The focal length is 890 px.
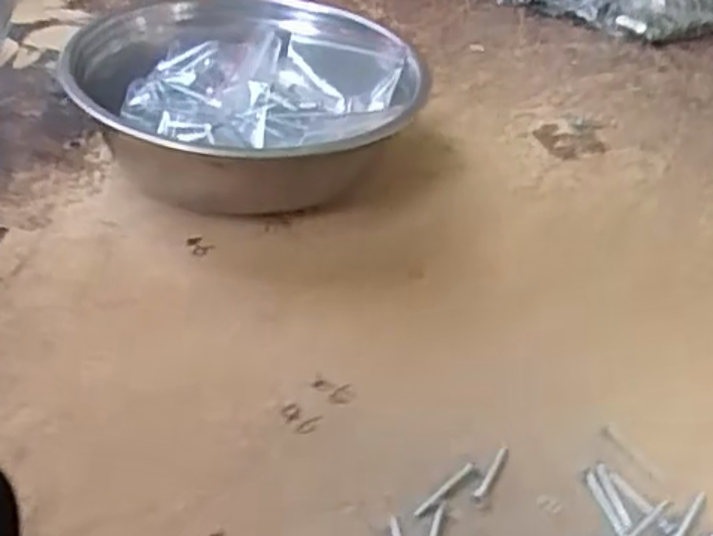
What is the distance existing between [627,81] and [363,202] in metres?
0.29

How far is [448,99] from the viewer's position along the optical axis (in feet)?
2.02

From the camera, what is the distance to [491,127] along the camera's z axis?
584 millimetres

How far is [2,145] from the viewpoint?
523mm

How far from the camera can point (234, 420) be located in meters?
0.38

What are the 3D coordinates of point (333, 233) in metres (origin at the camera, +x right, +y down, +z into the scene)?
(-0.013, -0.019, 0.480)

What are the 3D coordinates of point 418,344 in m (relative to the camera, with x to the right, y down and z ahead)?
(0.029, 0.034, 0.422)

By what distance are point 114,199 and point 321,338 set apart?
0.15 metres

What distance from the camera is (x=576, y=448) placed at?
38.0cm

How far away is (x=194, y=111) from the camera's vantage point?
470 mm

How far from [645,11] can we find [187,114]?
43.3 cm

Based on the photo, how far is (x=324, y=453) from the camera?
1.217 ft

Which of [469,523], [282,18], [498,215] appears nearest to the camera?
[469,523]

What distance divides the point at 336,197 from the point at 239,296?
3.44 inches

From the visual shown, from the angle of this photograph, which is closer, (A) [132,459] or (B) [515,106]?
(A) [132,459]

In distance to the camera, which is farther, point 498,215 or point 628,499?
point 498,215

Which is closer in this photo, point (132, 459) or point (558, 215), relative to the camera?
point (132, 459)

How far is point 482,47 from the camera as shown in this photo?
702 millimetres

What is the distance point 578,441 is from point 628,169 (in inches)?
9.48

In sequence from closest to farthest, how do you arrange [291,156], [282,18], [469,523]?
[469,523], [291,156], [282,18]

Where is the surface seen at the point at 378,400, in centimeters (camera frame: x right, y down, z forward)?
(0.9, 5.6, 39.5)

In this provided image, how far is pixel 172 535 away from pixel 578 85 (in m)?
0.45

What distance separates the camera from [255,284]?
447mm
